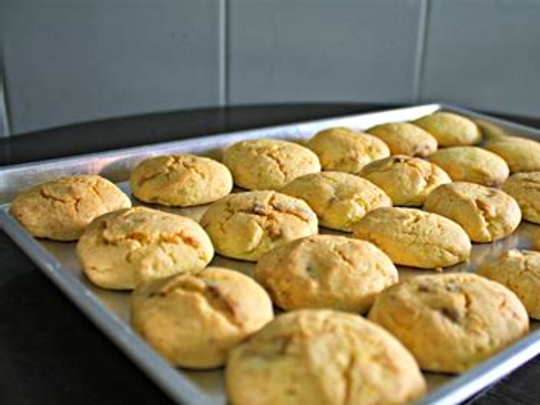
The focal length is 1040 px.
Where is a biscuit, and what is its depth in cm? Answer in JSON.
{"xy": [319, 378], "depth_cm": 36.3}
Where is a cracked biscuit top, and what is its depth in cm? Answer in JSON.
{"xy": [451, 319], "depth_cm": 41.5}
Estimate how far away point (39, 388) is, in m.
0.395
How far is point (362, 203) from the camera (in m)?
0.555
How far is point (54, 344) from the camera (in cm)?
42.3
